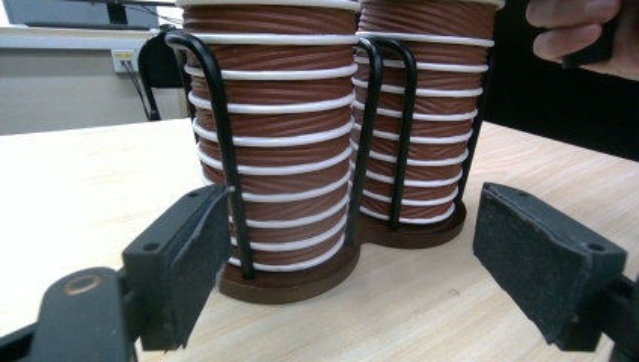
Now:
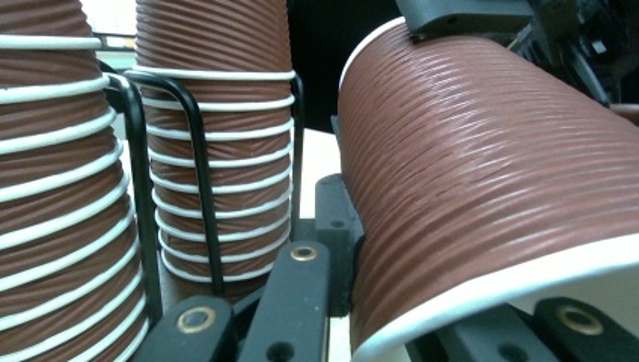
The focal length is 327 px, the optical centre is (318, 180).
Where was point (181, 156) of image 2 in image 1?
[388, 107]
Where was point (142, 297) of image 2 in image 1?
[345, 214]
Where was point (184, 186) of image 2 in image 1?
[385, 133]
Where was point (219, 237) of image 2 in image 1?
[404, 181]
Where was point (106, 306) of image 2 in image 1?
[329, 209]
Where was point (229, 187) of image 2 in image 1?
[422, 138]
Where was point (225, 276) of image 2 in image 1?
[400, 217]
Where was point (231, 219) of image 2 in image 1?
[417, 167]
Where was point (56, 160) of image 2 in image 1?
[331, 90]
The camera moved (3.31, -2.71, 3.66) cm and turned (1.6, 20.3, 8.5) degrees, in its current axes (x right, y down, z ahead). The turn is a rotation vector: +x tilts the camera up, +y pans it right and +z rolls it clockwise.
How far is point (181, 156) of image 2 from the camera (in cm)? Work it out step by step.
Same point in image 1: (388, 107)
Lens distortion: small
With the camera's turn undone = (388, 107) rotated by (-1.6, -20.3, -8.5) degrees = (260, 116)
Parallax in x = 260 − 181 = 79 px
Pixels from centre = 260 − 318 = -58 px
Depth = (focal length × move right − pixels from centre × move ahead) ÷ parallax = (327 × 3.31 − (-58) × 3.66) ÷ 79 = (1082.37 − (-212.28)) ÷ 79 = 1294.65 ÷ 79 = 16.4 cm
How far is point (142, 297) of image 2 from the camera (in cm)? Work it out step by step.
Same point in image 1: (345, 214)
Lens distortion: small
With the camera's turn undone = (345, 214) rotated by (-1.6, -20.3, -8.5) degrees = (233, 229)
Parallax in x = 233 − 142 = 91 px
Pixels from centre = 233 − 318 = -85 px
Depth = (focal length × move right − pixels from centre × move ahead) ÷ parallax = (327 × 3.31 − (-85) × 3.66) ÷ 91 = (1082.37 − (-311.1)) ÷ 91 = 1393.47 ÷ 91 = 15.3 cm
